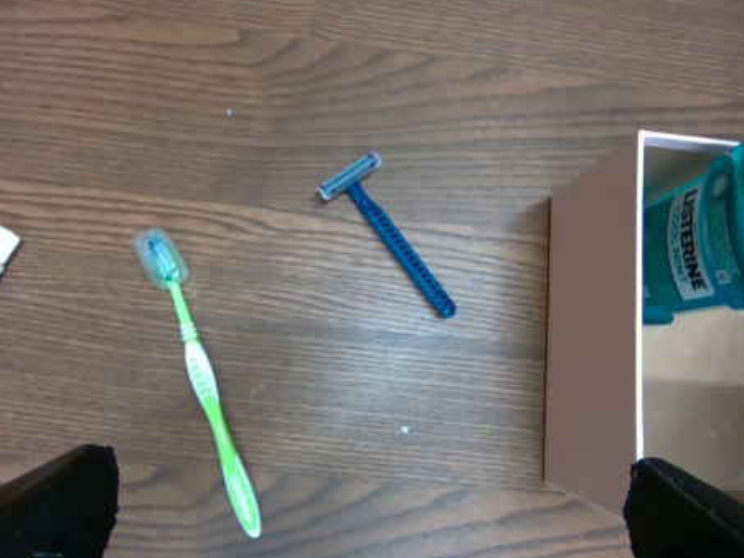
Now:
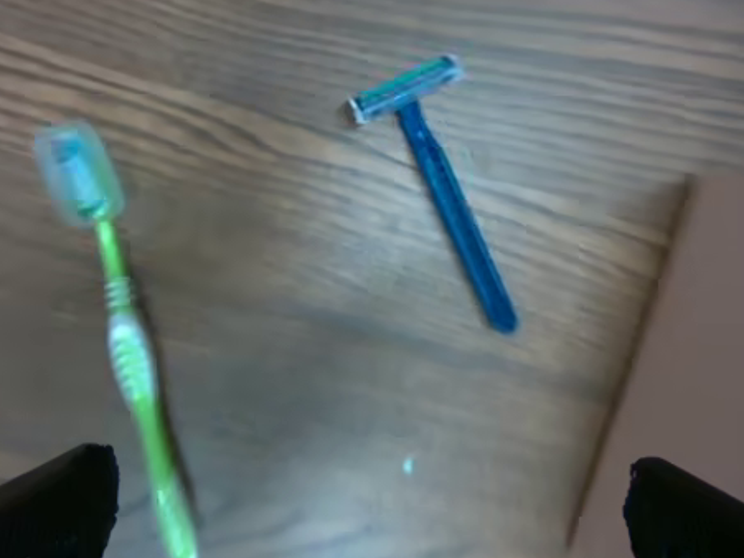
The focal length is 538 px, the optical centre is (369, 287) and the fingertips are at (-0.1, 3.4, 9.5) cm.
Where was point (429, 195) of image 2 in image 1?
[379, 238]
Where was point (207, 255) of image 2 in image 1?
[241, 299]
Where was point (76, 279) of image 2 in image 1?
[160, 329]
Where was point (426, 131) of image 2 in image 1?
[368, 199]
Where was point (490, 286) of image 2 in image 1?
[433, 289]
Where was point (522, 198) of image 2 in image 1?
[442, 231]
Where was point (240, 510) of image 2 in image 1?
[289, 484]
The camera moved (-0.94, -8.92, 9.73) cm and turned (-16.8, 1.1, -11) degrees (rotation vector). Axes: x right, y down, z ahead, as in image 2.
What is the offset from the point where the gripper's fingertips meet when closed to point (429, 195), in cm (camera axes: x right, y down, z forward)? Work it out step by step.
In image 1: (379, 238)
Lens distortion: small
With the camera's turn undone = (379, 238) rotated by (16.8, -1.1, 11) degrees = (395, 73)
Parallax in y = 73 - 195 = -122 px
Pixels from centre = 73 - 287 = -214 px
Depth = (focal length × move down - pixels from centre × move ahead) / parallax = (538 × (-8.92) - (-214) × 9.73) / (-122) = (-4798.96 - (-2082.22)) / (-122) = -2716.74 / (-122) = 22.3 cm
Right of the camera = (x - centre x) × depth / focal length = (429 - 369) × 22.3 / 538 = 2.5 cm
Down from the camera = (y - centre y) × depth / focal length = (195 - 287) × 22.3 / 538 = -3.8 cm
Offset = (right, down, depth) - fingertips = (2.5, -3.8, 22.3) - (-0.1, 3.4, 9.5) = (2.6, -7.2, 12.8) cm
Is that point where the fingertips would close? no
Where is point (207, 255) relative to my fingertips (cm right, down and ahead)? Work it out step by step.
In image 1: (241, 299)
Lens distortion: small
With the camera's turn undone = (241, 299) rotated by (16.8, -1.1, 11) degrees = (240, 111)
Parallax in y = 111 - 255 = -144 px
Pixels from centre = 111 - 287 = -176 px
Depth = (focal length × move down - pixels from centre × move ahead) / parallax = (538 × (-8.92) - (-176) × 9.73) / (-144) = (-4798.96 - (-1712.48)) / (-144) = -3086.48 / (-144) = 21.4 cm
Right of the camera = (x - centre x) × depth / focal length = (207 - 369) × 21.4 / 538 = -6.4 cm
Down from the camera = (y - centre y) × depth / focal length = (255 - 287) × 21.4 / 538 = -1.3 cm
Offset = (right, down, depth) - fingertips = (-6.4, -1.3, 21.4) - (-0.1, 3.4, 9.5) = (-6.3, -4.7, 11.9) cm
Is that point where the fingertips would close? no
